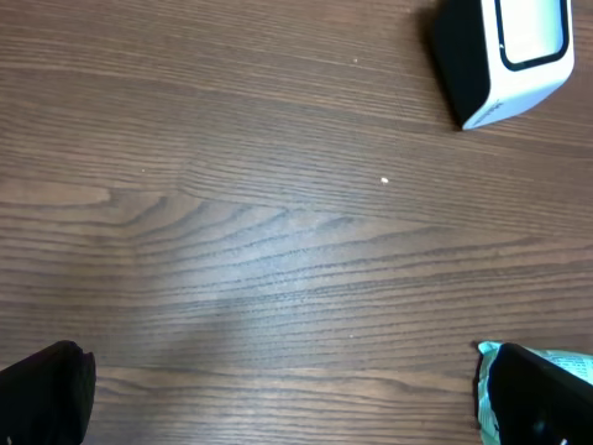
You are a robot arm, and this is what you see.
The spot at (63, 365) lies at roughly 8.4 centimeters from the camera.
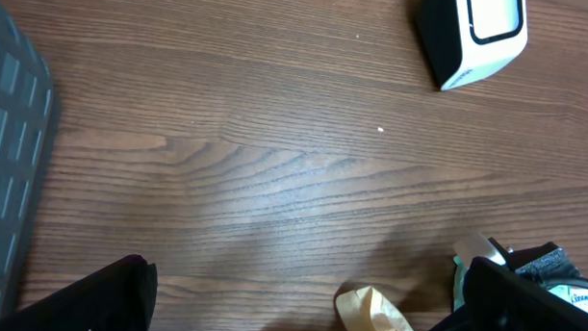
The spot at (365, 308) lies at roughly 27.6 centimeters from the camera.
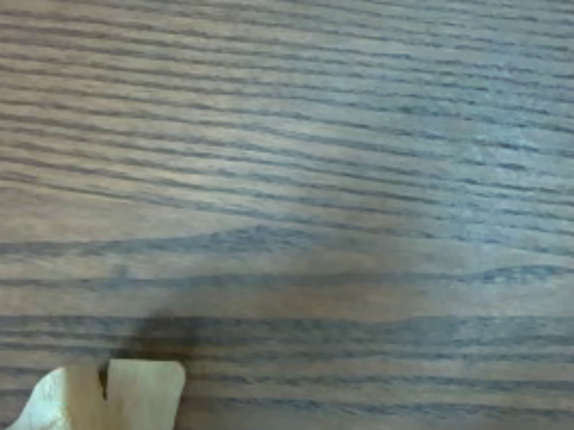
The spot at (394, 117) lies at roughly 19.3 centimeters from the camera.
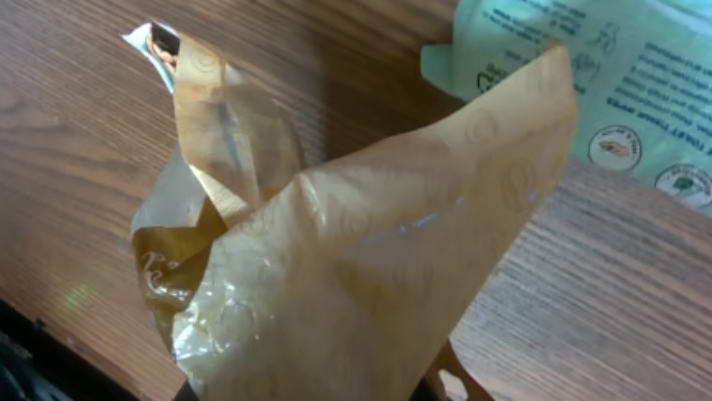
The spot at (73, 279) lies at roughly 34.6 centimeters from the camera.
